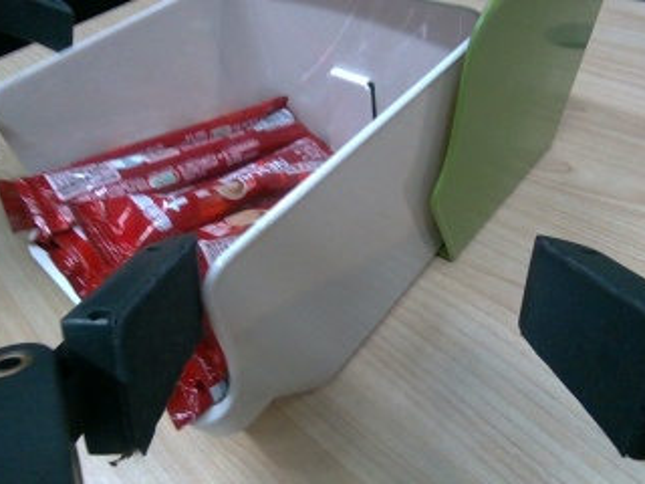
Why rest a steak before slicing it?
So it keeps its juices
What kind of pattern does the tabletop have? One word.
Woodgrain
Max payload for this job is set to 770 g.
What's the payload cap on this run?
770 g
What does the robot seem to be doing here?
Reaching around a bin's side
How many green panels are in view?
Just one
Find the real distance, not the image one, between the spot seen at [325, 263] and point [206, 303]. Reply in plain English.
Measured in 3D, the distance from the spot seen at [325, 263] to point [206, 303] is 2.1 inches.
